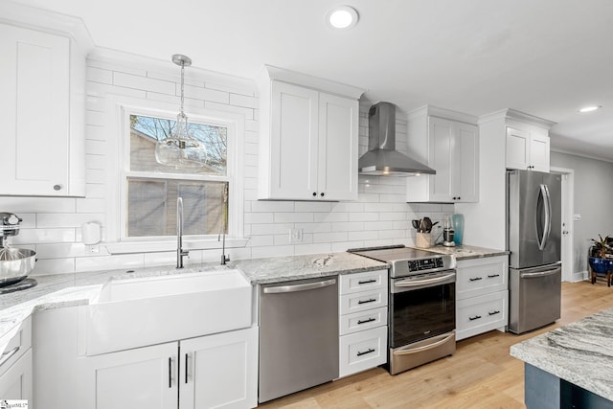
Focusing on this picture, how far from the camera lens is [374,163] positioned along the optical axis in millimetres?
2676

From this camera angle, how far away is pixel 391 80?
8.03ft

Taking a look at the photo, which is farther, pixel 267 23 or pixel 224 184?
pixel 224 184

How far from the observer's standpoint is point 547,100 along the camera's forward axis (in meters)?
2.83

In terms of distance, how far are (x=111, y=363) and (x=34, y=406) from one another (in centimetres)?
36

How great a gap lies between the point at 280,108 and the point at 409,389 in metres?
2.42

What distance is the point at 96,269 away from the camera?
203 centimetres

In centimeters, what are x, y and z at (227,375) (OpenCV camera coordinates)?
(-50, 109, 180)

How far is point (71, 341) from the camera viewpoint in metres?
1.48

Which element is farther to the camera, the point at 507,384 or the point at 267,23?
the point at 507,384

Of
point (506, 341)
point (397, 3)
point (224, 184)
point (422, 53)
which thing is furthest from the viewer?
point (506, 341)

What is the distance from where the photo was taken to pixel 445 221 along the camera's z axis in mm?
3482

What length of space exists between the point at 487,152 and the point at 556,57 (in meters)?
1.43

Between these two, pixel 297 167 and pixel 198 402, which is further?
pixel 297 167

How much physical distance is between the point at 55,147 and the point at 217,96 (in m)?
1.20

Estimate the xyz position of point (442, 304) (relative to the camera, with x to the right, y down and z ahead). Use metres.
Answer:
(1.22, 0.89, 2.53)

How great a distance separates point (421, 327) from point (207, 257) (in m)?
1.93

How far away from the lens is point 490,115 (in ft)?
10.7

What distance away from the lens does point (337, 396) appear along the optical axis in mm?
2082

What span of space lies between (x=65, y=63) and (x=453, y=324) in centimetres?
352

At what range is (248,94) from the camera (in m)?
2.52

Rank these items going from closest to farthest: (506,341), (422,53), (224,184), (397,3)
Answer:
(397,3) < (422,53) < (224,184) < (506,341)

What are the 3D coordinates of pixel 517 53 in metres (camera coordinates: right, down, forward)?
(1.49, -1.07, 1.98)
